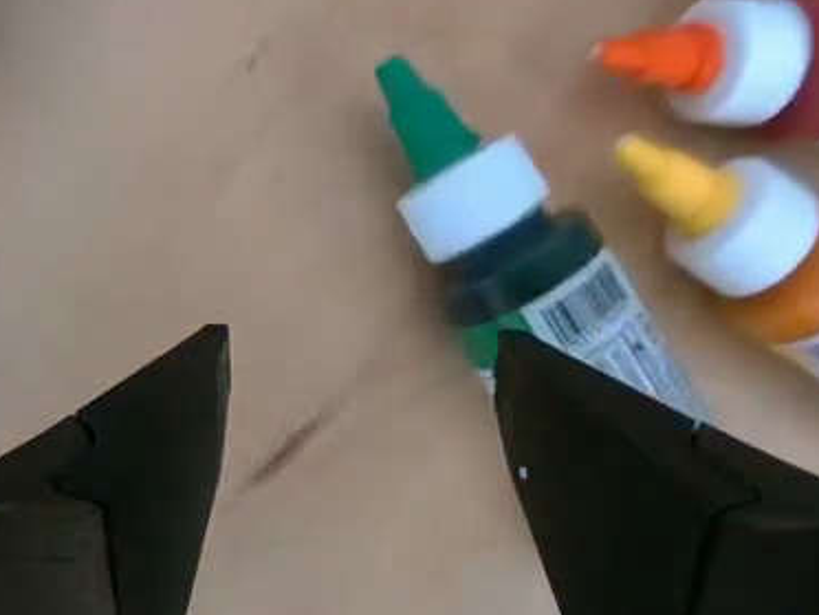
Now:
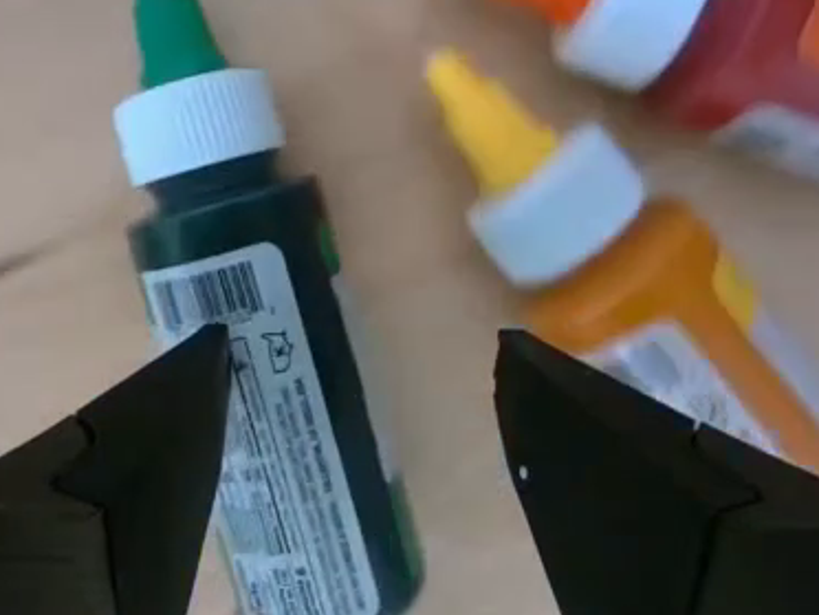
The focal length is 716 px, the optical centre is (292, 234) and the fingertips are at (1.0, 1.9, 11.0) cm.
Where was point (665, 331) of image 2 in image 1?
out of view
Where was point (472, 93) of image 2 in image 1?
[664, 160]
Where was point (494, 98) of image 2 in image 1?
[680, 158]
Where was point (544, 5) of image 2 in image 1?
[682, 82]
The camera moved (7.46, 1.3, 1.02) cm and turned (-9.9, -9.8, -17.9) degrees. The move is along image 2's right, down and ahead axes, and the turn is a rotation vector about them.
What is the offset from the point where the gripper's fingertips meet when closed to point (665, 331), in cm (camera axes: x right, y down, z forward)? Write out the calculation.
Match in image 1: out of view, so can't triangulate
Depth ≈ 10.9 cm
Right of the camera = (x - centre x) * depth / focal length = (665 - 292) * 10.9 / 716 = 5.7 cm
Down from the camera = (y - centre y) * depth / focal length = (331 - 234) * 10.9 / 716 = 1.5 cm
Offset = (right, down, depth) - fingertips = (5.7, 1.5, 10.9) - (1.0, 1.9, 11.0) = (4.7, -0.4, -0.1) cm
Between the fingers? maybe
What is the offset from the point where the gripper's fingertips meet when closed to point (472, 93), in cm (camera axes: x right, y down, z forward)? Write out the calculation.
Match in image 1: (664, 160)
Lens distortion: small
Without the rotation = (664, 160) rotated by (9.9, 9.8, 17.9) degrees = (871, 174)
Parallax in x = 871 - 472 = 399 px
Pixels from centre = 871 - 292 = 579 px
Depth = (focal length * move right - pixels from centre * move ahead) / parallax = (716 * 7.46 - 579 * 1.02) / 399 = (5341.36 - 590.58) / 399 = 4750.78 / 399 = 11.9 cm
Right of the camera = (x - centre x) * depth / focal length = (472 - 292) * 11.9 / 716 = 3.0 cm
Down from the camera = (y - centre y) * depth / focal length = (93 - 234) * 11.9 / 716 = -2.3 cm
Offset = (right, down, depth) - fingertips = (3.0, -2.3, 11.9) - (1.0, 1.9, 11.0) = (2.0, -4.2, 0.9) cm
Between the fingers? no
